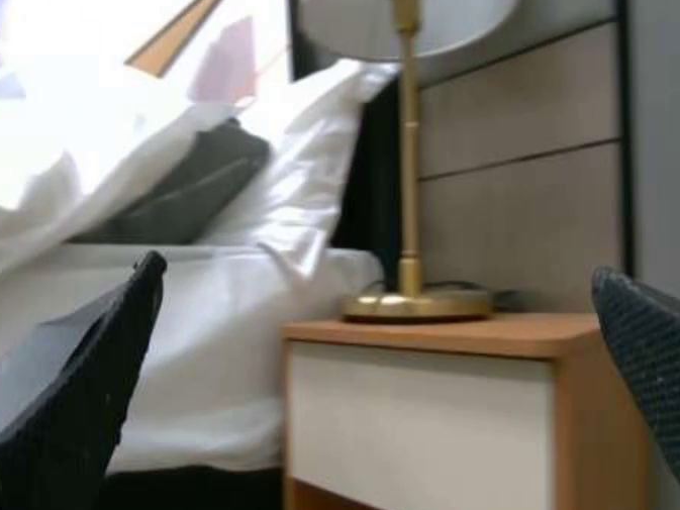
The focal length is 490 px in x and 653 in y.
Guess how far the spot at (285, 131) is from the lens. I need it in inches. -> 33.9 inches
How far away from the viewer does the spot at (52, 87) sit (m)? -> 0.603 meters
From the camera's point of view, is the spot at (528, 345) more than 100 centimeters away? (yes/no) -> no
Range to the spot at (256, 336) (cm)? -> 68.0 centimeters
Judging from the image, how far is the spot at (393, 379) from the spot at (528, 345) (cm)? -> 16.6 centimeters
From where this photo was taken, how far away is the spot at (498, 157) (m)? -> 0.828 meters
